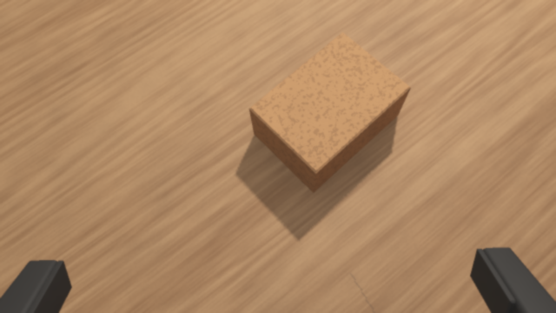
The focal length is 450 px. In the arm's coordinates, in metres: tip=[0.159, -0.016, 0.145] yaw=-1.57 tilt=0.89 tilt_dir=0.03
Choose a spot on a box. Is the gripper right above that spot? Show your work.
Box: at (327, 110)
Where the gripper would land if it went straight down: (281, 298)
Offset right in the image ~ 0.024 m
Offset up in the image ~ 0.078 m
Image right, in the arm's axes = (cos(yaw), sin(yaw)) = (cos(-1.57), sin(-1.57)) = (0.001, -1.000)
Image up, in the arm's axes = (-sin(yaw), cos(yaw)) = (1.000, 0.001)
Move = offset right * image right + offset up * image up = 0.024 * (0.001, -1.000) + 0.078 * (1.000, 0.001) = (0.078, -0.024) m
Target = tip + move = (0.159, -0.016) + (0.078, -0.024) = (0.237, -0.040) m
Distance to move = sqrt(0.078**2 + (-0.024)**2) = 0.082 m
Lined up (within 0.02 m)? 0.082 >= 0.02, so no
